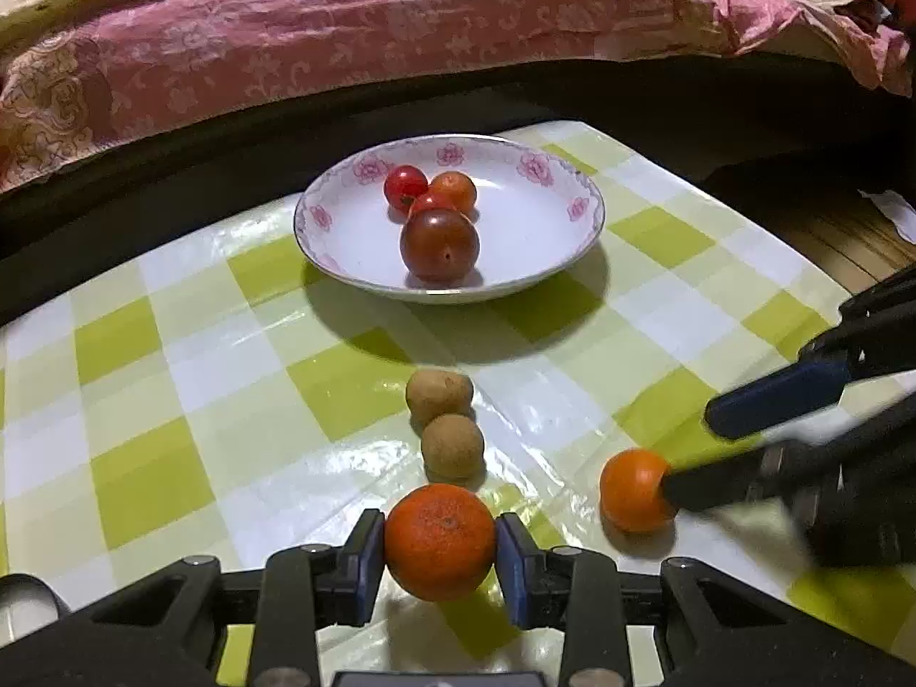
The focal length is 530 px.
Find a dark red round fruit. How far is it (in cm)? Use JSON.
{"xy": [440, 238], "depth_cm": 26.5}
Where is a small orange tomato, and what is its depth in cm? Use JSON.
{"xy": [635, 504], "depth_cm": 18.1}
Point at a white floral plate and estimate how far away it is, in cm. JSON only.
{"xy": [539, 216], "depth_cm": 32.5}
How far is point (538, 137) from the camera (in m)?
0.411
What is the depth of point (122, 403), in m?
0.246
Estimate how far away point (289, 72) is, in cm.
31.6
